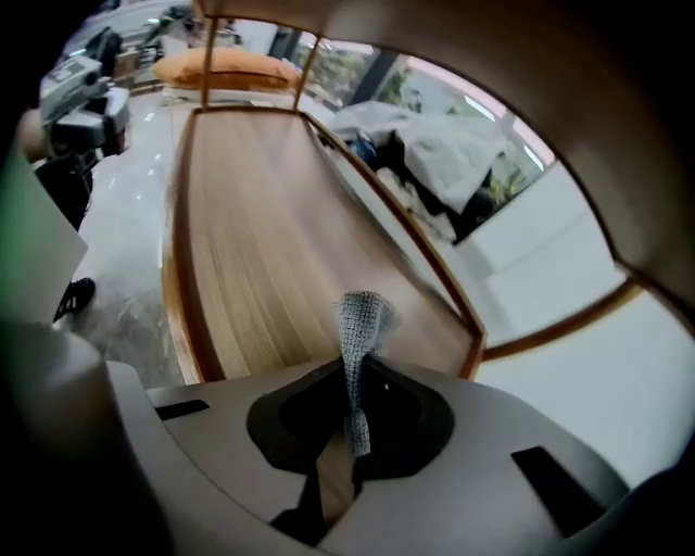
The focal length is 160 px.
[request] Find the depth of the grey cloth at pixel 361,321. Roughly is fine.
[reply] 4 inches
[request] between pixel 241,277 and pixel 283,226 which is further from camera
[reply] Pixel 283,226
[request] How far back from the lens is pixel 304,305? Roughly is fine.
[reply] 6 inches
[request] I'd like to know which is nearer the camera: pixel 298,258 or pixel 240,321.
[reply] Pixel 240,321
[request] Pixel 378,144 or pixel 263,175, which one's closer?
[reply] Pixel 263,175
